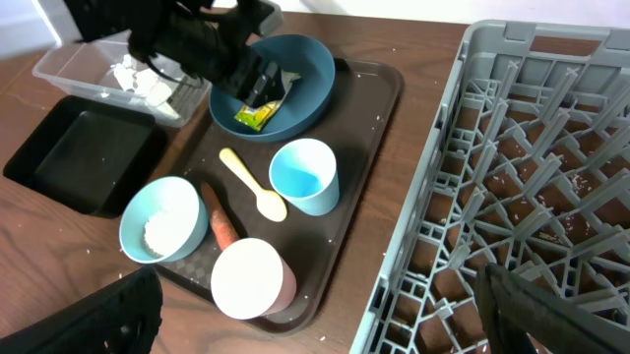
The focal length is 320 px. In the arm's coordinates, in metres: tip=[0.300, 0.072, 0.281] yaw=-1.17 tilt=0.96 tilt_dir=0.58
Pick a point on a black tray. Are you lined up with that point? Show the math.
Black tray: at (307, 237)
Where the gripper would land if lowered vertically: (374, 331)
Gap right in the picture ~ -0.081 m
Gap up in the picture ~ 0.114 m
Picture right, in the arm's axes = (cos(yaw), sin(yaw)) = (cos(-1.17), sin(-1.17)) = (0.390, -0.921)
Picture up, in the arm's axes = (-sin(yaw), cos(yaw)) = (0.921, 0.390)
Move = gap right * picture right + gap up * picture up = -0.081 * (0.390, -0.921) + 0.114 * (0.921, 0.390) = (0.073, 0.119) m
Goal = tip + move = (0.300, 0.072) + (0.073, 0.119) = (0.373, 0.191) m
Length of the move = sqrt(0.073**2 + 0.119**2) = 0.140 m
Lined up (within 0.02 m)? 0.140 >= 0.02, so no
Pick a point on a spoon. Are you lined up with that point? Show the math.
Spoon: at (270, 203)
Where the gripper would land if lowered vertically: (374, 331)
Gap right in the picture ~ -0.133 m
Gap up in the picture ~ 0.164 m
Picture right, in the arm's axes = (cos(yaw), sin(yaw)) = (cos(-1.17), sin(-1.17)) = (0.390, -0.921)
Picture up, in the arm's axes = (-sin(yaw), cos(yaw)) = (0.921, 0.390)
Move = gap right * picture right + gap up * picture up = -0.133 * (0.390, -0.921) + 0.164 * (0.921, 0.390) = (0.099, 0.186) m
Goal = tip + move = (0.300, 0.072) + (0.099, 0.186) = (0.399, 0.258) m
Length of the move = sqrt(0.099**2 + 0.186**2) = 0.211 m
Lined up (within 0.02 m)? 0.211 >= 0.02, so no
